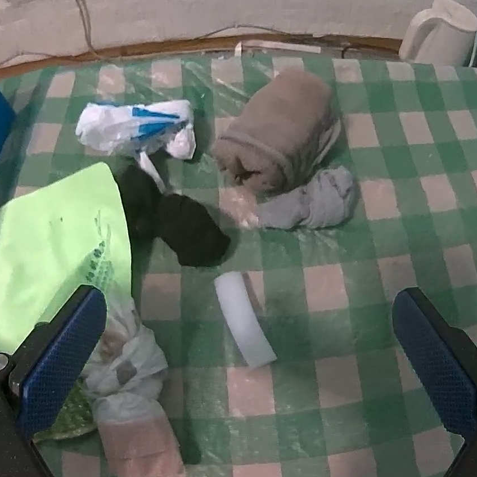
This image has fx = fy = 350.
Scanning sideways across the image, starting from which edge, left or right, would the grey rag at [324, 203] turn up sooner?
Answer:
Right
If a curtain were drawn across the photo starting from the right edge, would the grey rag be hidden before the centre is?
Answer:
Yes
